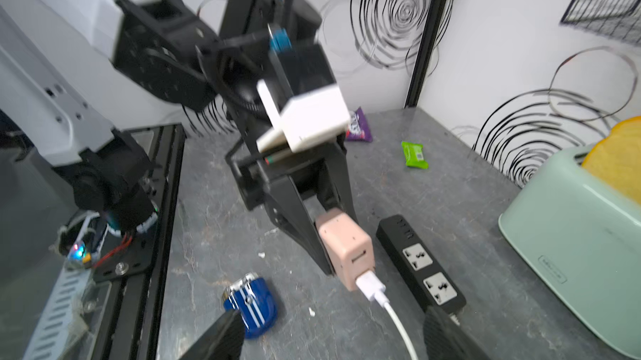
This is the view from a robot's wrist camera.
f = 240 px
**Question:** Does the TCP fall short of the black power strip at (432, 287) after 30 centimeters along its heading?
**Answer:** No.

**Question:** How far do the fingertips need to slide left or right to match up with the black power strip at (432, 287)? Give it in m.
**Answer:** right by 0.134

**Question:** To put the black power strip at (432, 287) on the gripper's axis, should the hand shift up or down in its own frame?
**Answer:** down

